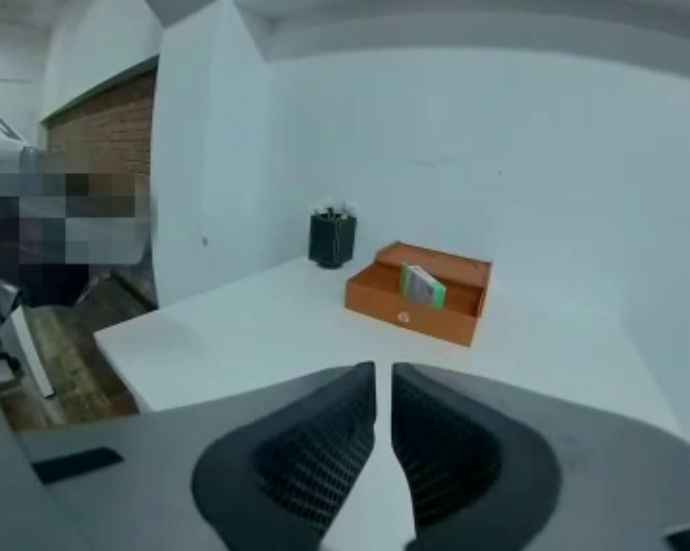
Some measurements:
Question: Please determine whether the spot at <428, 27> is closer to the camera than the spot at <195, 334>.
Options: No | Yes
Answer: No

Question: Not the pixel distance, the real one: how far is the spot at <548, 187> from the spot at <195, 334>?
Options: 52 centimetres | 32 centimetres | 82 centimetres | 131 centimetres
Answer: 82 centimetres

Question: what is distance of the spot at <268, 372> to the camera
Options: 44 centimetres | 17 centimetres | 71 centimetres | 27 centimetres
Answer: 44 centimetres

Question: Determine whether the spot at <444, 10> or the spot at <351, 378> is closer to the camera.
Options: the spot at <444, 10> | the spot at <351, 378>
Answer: the spot at <351, 378>

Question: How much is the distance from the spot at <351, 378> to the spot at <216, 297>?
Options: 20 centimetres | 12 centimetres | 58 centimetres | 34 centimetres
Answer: 58 centimetres

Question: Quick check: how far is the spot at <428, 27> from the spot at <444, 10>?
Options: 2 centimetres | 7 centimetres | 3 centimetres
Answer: 7 centimetres

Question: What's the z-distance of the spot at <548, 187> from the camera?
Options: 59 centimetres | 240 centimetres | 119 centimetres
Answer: 59 centimetres

